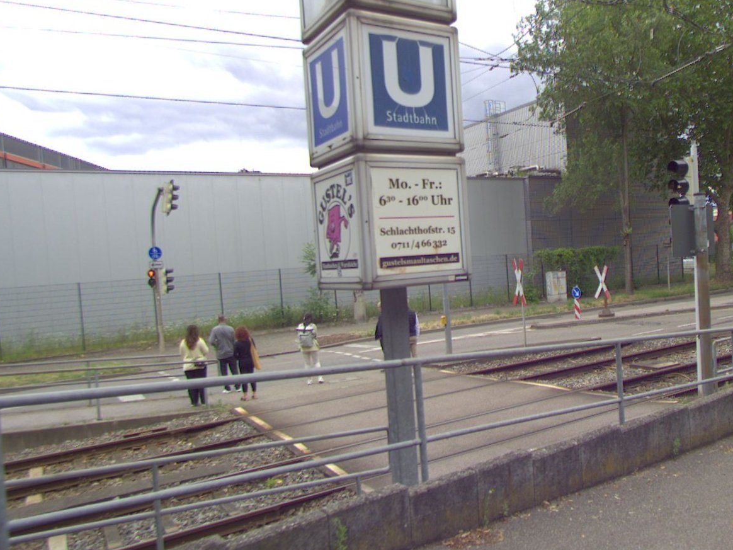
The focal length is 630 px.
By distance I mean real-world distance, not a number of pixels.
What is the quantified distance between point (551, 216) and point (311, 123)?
35732 millimetres

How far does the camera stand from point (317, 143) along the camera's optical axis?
4.15 m

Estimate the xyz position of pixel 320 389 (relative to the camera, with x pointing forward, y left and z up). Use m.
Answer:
(13.27, 0.93, -2.31)

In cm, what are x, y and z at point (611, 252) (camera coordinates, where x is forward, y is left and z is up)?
(3629, -1477, 131)

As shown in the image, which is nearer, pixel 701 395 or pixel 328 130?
pixel 328 130

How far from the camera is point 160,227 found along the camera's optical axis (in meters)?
28.5

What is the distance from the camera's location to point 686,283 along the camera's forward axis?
34.4 m

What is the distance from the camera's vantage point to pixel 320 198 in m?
4.24

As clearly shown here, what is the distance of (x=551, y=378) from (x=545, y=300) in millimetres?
20794

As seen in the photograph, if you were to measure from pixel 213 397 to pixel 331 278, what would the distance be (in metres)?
10.4

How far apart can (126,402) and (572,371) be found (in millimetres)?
9557

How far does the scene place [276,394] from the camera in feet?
44.2

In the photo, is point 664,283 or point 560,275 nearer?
point 560,275

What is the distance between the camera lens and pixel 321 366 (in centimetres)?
1738

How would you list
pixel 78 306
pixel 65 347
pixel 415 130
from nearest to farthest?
pixel 415 130, pixel 65 347, pixel 78 306

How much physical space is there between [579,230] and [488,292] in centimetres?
997

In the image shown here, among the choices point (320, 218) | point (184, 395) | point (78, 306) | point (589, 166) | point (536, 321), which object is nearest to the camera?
point (320, 218)

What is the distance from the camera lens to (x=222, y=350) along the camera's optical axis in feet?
48.3

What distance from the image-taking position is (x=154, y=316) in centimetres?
2836

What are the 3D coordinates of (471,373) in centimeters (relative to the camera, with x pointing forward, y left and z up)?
(1360, -234, -210)

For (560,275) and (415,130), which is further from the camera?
(560,275)

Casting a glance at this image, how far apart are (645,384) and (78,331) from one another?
22.9 meters

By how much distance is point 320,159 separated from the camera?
416 cm
